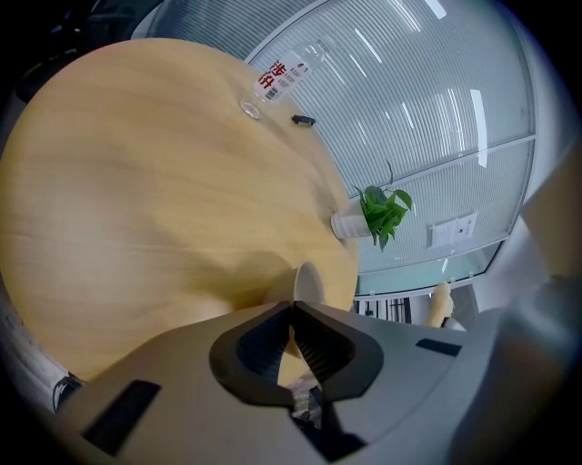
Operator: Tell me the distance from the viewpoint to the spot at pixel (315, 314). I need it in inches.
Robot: 3.2 inches
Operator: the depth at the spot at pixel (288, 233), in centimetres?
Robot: 23.7 centimetres
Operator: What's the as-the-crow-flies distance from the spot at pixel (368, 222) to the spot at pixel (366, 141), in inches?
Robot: 24.7 inches
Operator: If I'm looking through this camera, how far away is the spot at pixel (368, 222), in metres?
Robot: 0.315 metres
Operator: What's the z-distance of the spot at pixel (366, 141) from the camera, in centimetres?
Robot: 62.9 centimetres
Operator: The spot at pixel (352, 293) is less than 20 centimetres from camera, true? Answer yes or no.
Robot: no
